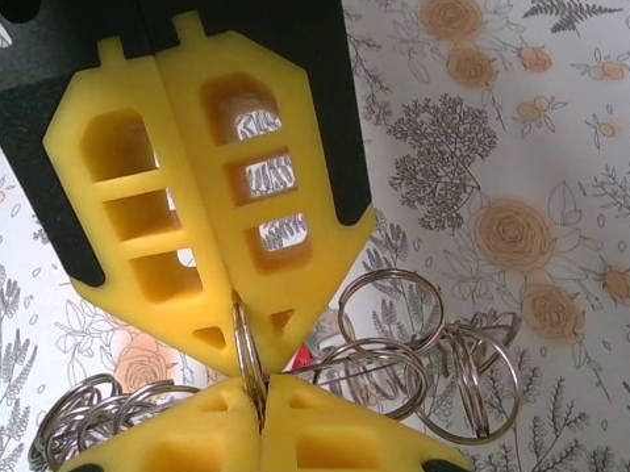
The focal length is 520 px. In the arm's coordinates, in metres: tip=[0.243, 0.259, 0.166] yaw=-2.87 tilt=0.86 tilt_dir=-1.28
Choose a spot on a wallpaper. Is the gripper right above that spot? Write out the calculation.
Wallpaper: pixel (510, 40)
Going straight down, the gripper lands at: (265, 423)
Offset right in the image ≈ 0.157 m
Offset up in the image ≈ 0.215 m
Image right, in the arm's axes = (cos(yaw), sin(yaw)) = (cos(-2.87), sin(-2.87)) = (-0.963, -0.268)
Image up, in the arm's axes = (-sin(yaw), cos(yaw)) = (0.268, -0.963)
Move = offset right × image right + offset up × image up = 0.157 × (-0.963, -0.268) + 0.215 × (0.268, -0.963) = (-0.094, -0.249) m
Goal = tip + move = (0.243, 0.259) + (-0.094, -0.249) = (0.149, 0.010) m
Length of the move = √((-0.094)² + (-0.249)²) = 0.266 m
Lined up (within 0.02 m)? 0.266 ≥ 0.02, so no
